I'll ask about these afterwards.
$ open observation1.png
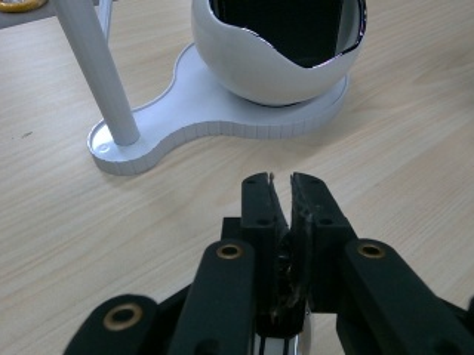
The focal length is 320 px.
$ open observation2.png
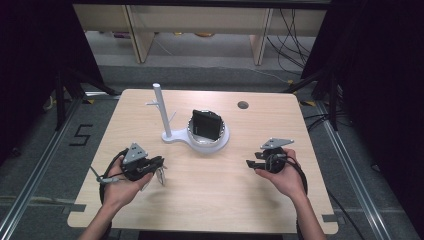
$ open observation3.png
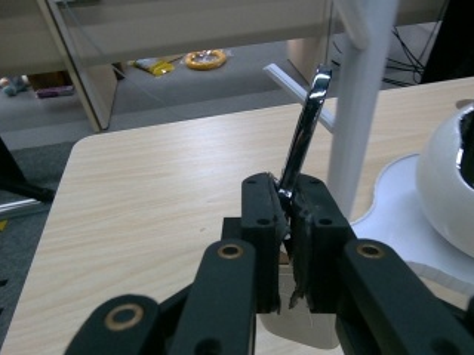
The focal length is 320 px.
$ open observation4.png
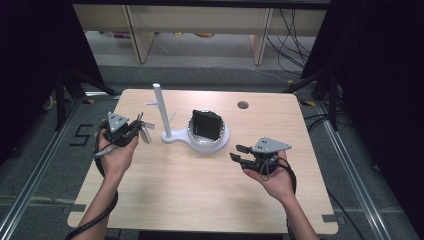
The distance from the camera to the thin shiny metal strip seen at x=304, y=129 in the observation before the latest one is 93 mm.
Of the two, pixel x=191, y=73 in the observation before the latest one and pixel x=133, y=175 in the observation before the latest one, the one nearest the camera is pixel x=133, y=175 in the observation before the latest one.
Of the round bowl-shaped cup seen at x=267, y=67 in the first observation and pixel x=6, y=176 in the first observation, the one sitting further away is pixel x=6, y=176 in the first observation.
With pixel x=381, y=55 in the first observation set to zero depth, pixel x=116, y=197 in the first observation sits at -109 mm.
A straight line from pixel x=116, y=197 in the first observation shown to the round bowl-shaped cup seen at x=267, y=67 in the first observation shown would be 139 mm long.
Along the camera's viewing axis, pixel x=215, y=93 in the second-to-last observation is 1850 mm out.
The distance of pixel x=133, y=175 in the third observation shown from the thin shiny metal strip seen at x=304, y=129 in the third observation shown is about 312 mm.
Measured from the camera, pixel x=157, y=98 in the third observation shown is 1852 mm away.
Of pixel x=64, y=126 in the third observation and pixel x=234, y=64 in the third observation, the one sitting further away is pixel x=234, y=64 in the third observation.
